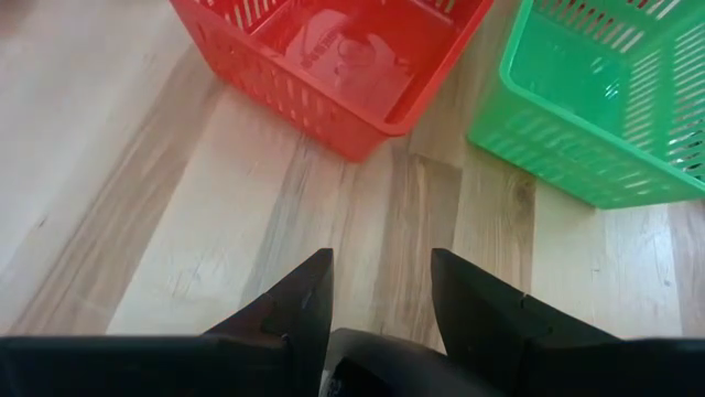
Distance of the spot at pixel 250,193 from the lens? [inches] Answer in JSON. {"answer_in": 6.2}
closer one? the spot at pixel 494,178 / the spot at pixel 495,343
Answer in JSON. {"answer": "spot at pixel 495,343"}
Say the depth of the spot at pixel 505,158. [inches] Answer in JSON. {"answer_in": 7.2}
